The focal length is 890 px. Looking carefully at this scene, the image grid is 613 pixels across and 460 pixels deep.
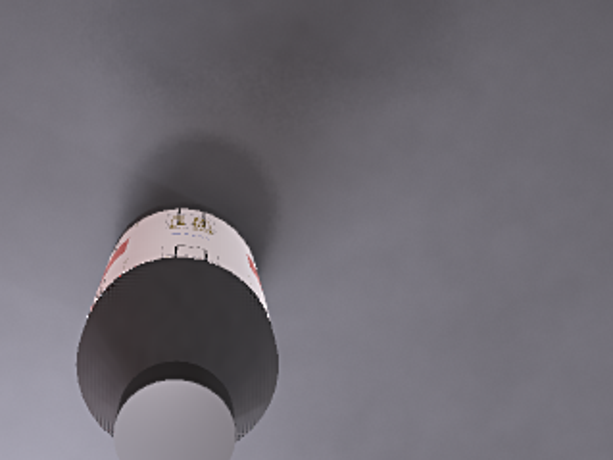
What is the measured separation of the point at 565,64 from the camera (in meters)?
0.37

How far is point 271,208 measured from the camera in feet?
1.20

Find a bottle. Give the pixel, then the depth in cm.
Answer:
(177, 347), 23.2 cm

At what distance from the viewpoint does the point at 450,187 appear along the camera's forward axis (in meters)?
0.37

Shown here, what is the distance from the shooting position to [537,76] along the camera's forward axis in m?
0.37

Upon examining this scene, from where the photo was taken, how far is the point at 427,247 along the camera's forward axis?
14.88 inches

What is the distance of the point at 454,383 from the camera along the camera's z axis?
39.2 cm

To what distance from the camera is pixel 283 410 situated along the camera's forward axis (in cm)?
38.5
